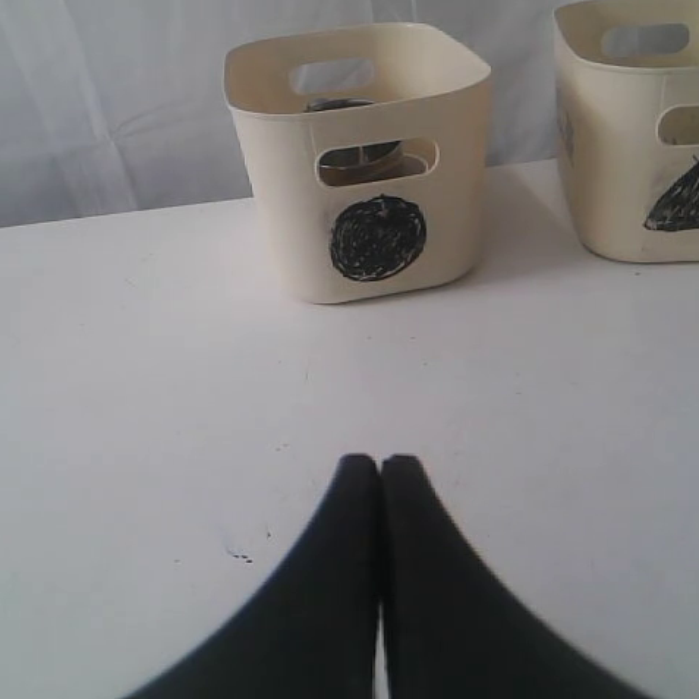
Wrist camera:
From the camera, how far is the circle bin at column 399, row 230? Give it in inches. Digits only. 19.3
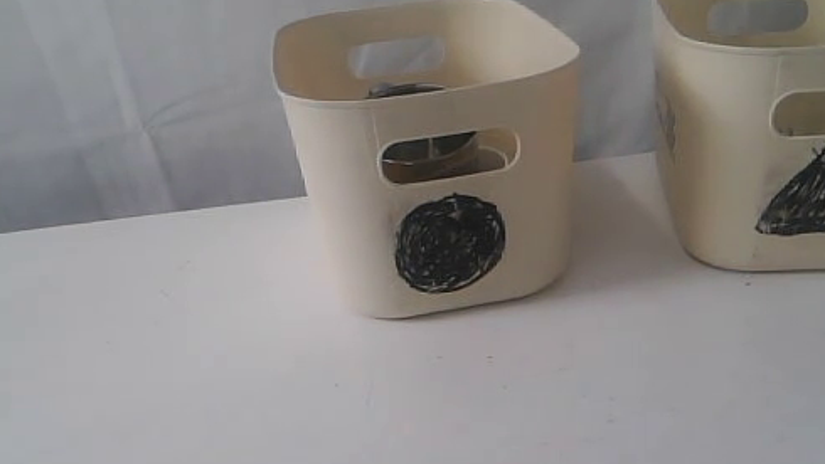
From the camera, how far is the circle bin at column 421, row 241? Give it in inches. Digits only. 19.1
